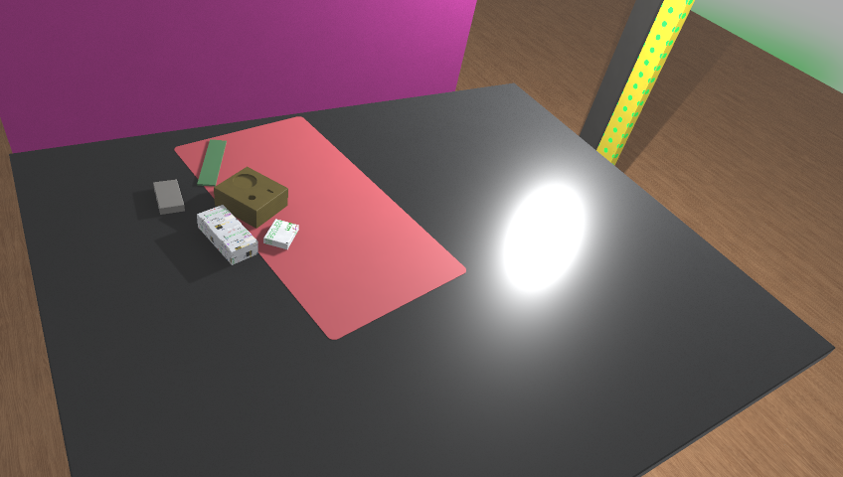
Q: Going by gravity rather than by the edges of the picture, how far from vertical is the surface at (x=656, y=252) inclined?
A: 90 degrees
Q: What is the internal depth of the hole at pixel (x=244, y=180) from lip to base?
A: 4 mm
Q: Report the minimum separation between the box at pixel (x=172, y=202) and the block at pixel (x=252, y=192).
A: 50 mm
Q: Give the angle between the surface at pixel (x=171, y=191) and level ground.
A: 0 degrees
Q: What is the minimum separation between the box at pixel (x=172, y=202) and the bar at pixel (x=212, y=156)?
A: 32 mm
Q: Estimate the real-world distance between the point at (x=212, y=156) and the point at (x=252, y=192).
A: 172 mm
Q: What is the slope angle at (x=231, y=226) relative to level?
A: 0 degrees
